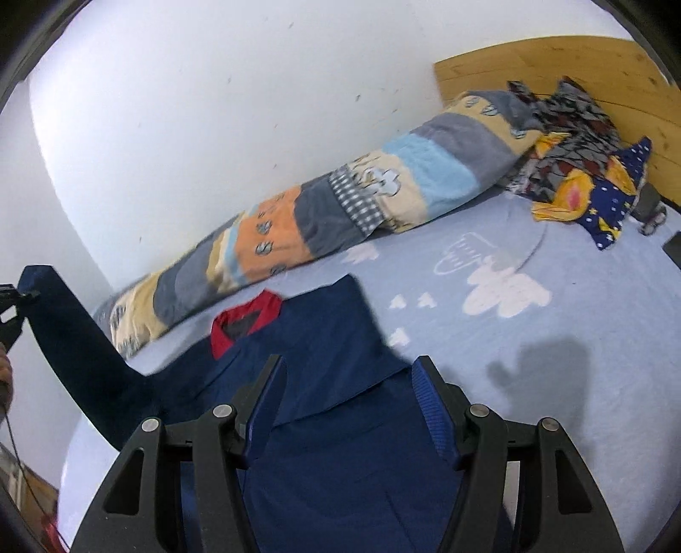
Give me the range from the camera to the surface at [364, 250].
21.8 inches

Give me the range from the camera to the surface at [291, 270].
24.0 inches

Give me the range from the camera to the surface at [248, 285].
24.7 inches

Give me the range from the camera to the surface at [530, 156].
16.5 inches

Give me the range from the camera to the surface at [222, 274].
22.6 inches

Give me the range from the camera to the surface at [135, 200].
33.0 inches

